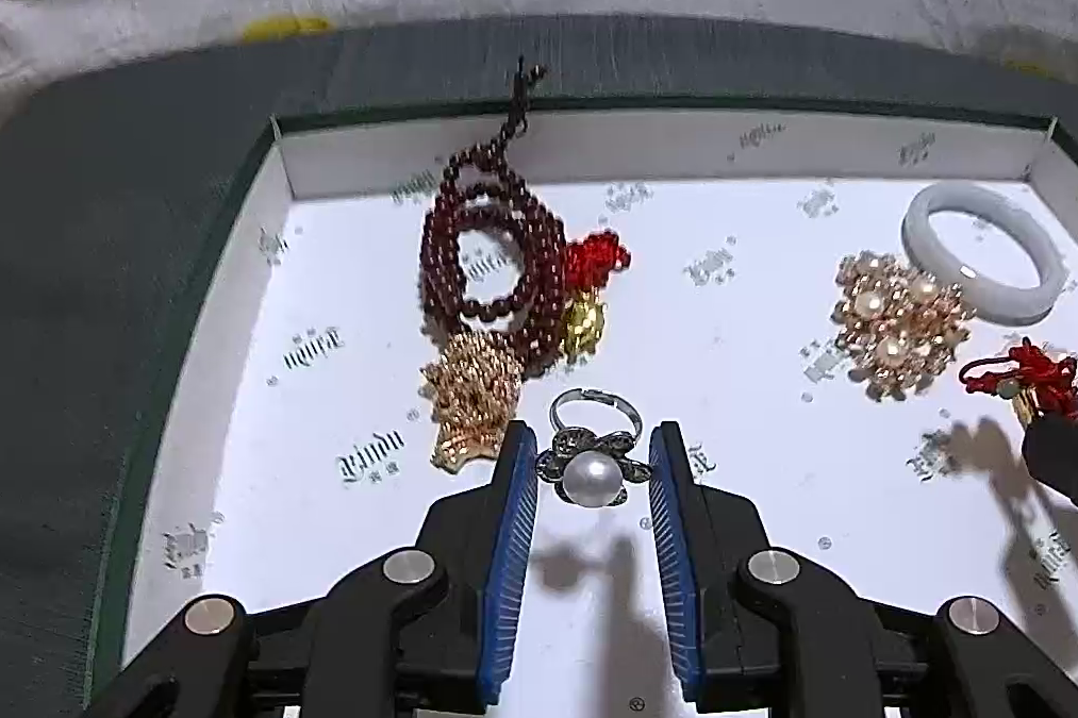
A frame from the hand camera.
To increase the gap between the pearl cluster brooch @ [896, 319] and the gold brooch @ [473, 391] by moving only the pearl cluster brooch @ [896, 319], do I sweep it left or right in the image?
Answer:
right
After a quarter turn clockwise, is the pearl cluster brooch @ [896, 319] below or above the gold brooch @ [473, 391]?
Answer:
below
